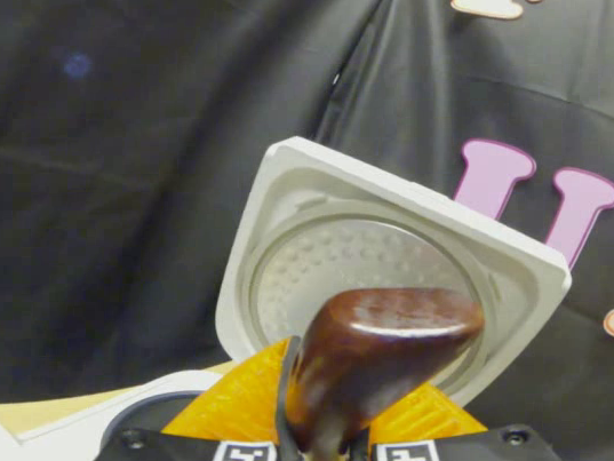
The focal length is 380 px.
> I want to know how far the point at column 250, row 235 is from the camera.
24 centimeters or so.
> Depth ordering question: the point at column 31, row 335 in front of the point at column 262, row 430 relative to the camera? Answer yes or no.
no
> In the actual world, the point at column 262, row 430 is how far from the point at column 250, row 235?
Roughly 17 centimeters in a straight line.
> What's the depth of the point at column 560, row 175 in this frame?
Looks like 50 centimeters.
